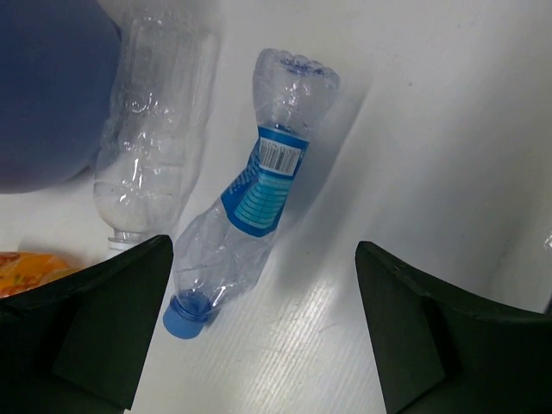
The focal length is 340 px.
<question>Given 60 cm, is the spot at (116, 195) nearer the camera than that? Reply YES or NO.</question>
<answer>YES</answer>
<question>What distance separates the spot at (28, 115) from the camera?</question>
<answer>Approximately 23 cm.</answer>
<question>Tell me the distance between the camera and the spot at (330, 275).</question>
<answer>Maybe 25 cm.</answer>
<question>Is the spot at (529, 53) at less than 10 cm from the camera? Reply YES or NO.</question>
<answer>NO</answer>
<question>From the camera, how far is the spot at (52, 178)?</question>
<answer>It's 29 cm away.</answer>
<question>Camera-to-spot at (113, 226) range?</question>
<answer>Depth: 28 cm.</answer>
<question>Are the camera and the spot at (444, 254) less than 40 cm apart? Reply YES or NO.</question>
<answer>YES</answer>
